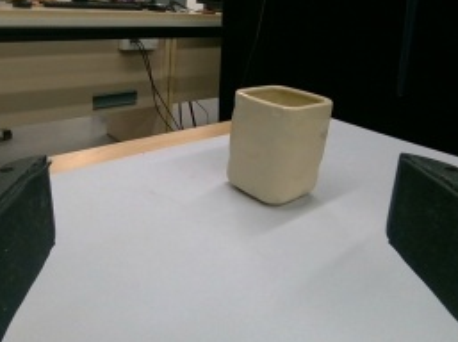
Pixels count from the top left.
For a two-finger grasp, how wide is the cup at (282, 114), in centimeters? Roughly 9.8 cm.
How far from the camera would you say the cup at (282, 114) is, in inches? 14.2 in or so.
